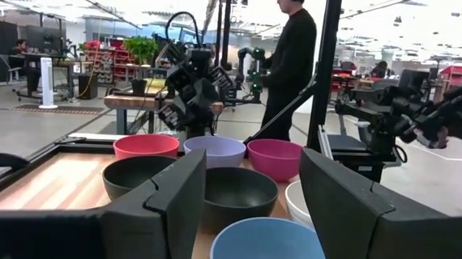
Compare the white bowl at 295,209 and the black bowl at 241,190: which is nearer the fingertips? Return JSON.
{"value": "white bowl"}
